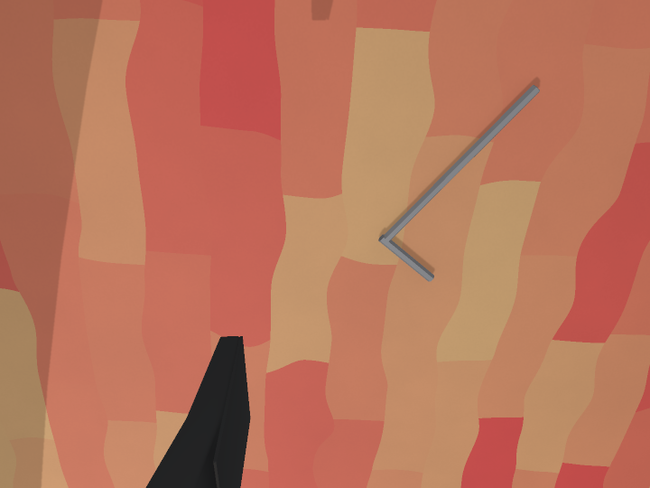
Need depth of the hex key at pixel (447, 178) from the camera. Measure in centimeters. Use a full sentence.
Looking through the camera, the hex key at pixel (447, 178) is about 17.1 centimetres away.
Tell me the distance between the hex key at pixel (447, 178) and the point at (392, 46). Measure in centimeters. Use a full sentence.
The estimated distance from the point at (392, 46) to the hex key at pixel (447, 178) is 4.9 centimetres.
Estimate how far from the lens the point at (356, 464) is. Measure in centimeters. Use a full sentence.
The estimated depth of the point at (356, 464) from the camera is 23.5 centimetres.
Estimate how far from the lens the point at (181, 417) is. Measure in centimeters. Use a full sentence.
In this image, the depth of the point at (181, 417) is roughly 21.9 centimetres.
